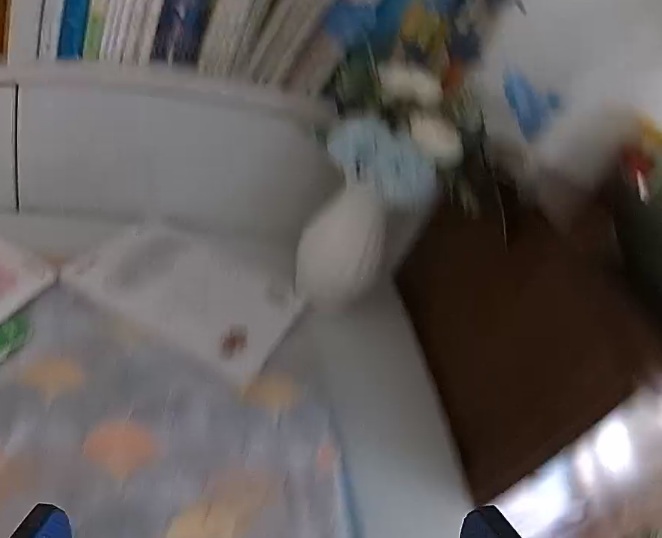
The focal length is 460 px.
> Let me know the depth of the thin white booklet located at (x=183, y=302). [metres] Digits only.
0.441
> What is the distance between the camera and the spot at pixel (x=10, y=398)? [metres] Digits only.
0.290
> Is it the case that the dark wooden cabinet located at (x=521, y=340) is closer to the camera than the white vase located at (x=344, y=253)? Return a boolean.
True
